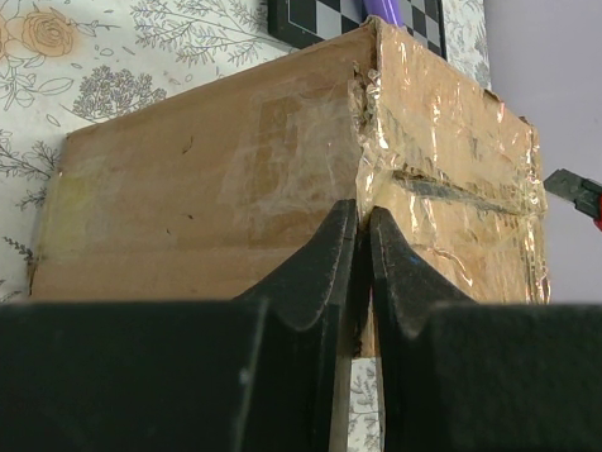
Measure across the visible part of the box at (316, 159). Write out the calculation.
Real size ≈ 25.7 cm
Opposite edges: (61, 158), (538, 160)
Size in pixels = √((538 - 61)² + (160 - 158)²) = 477 px
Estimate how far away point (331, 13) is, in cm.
47.6
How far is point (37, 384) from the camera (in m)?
0.031
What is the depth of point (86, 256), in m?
0.224
